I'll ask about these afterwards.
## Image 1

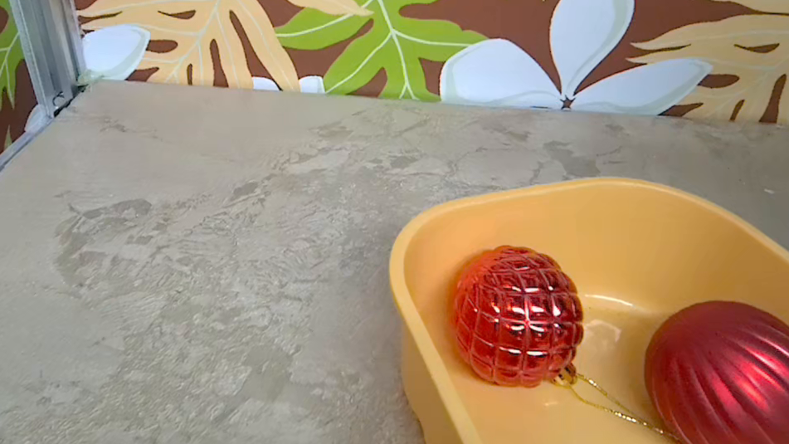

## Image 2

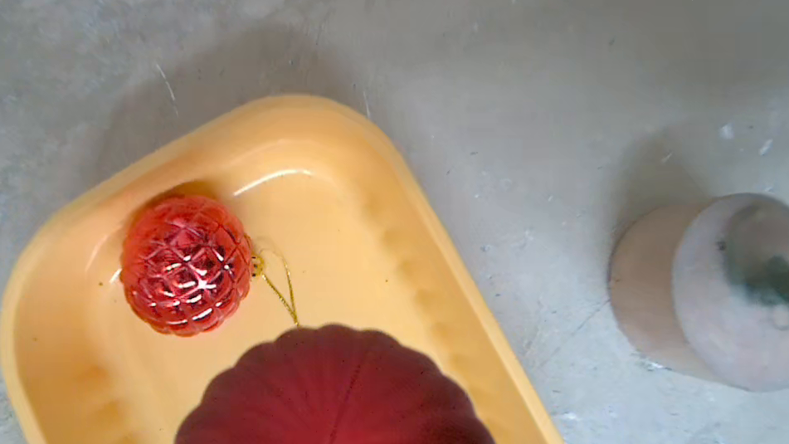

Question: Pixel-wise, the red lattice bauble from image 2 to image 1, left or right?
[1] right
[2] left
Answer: 1

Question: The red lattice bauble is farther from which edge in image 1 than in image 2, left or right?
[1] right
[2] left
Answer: 2

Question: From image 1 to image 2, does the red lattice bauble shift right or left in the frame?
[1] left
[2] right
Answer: 1

